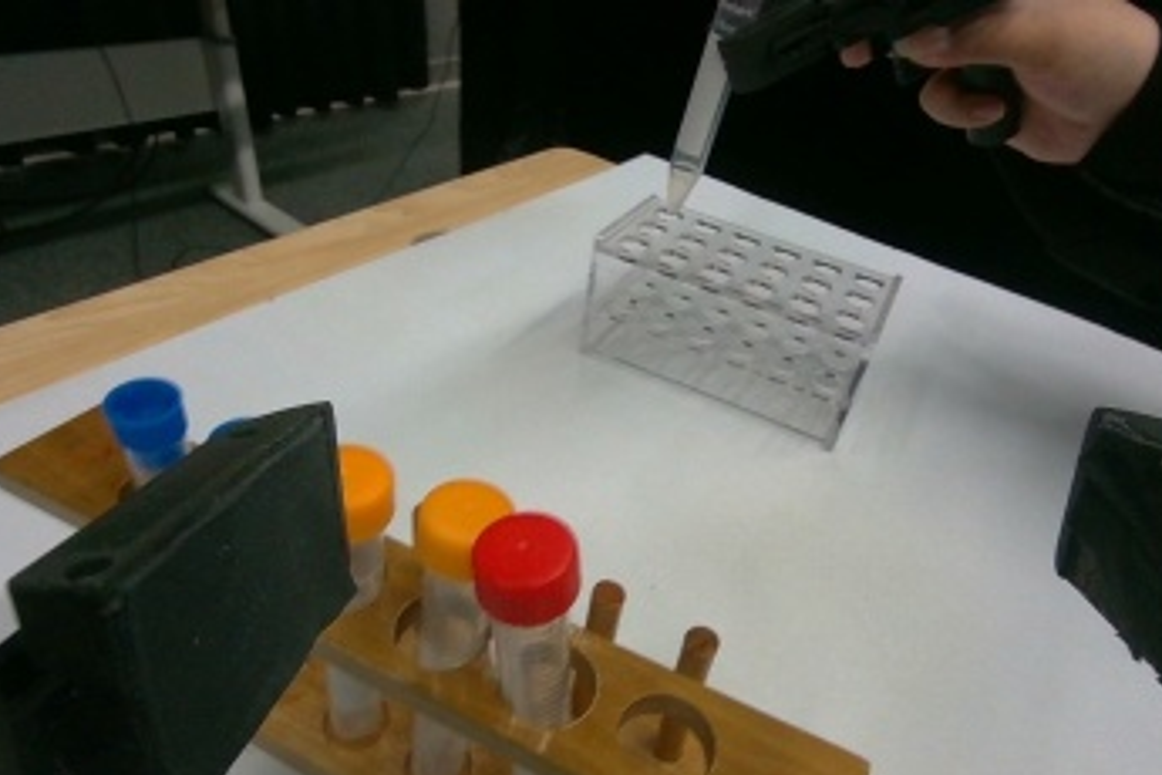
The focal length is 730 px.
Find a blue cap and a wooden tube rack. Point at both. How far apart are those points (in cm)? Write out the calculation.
Blue cap: pixel (143, 412), depth ~ 17.3 cm
Wooden tube rack: pixel (749, 766), depth ~ 16.3 cm
Offset across the image ~ 16.3 cm
Depth offset = 17.3 - 16.3 = 1.0 cm
Distance = sqrt(offset across the image**2 + depth offset**2) = sqrt(16.3**2 + 1.0**2) = 16.3 cm
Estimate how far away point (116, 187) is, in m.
1.787
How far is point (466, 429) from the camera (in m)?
0.364
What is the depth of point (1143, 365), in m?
0.510
